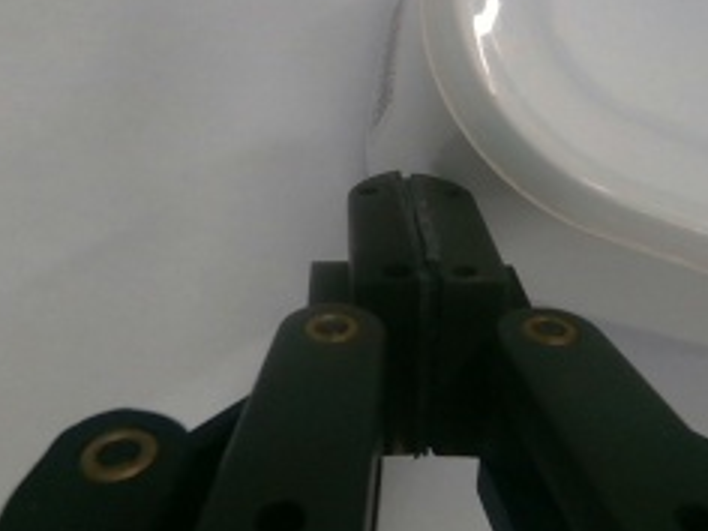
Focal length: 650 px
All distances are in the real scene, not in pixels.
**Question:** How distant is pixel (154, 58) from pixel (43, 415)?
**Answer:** 72 mm

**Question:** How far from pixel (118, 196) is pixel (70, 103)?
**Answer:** 21 mm

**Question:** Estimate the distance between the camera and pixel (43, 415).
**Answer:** 113 mm

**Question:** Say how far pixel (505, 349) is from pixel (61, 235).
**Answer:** 86 mm

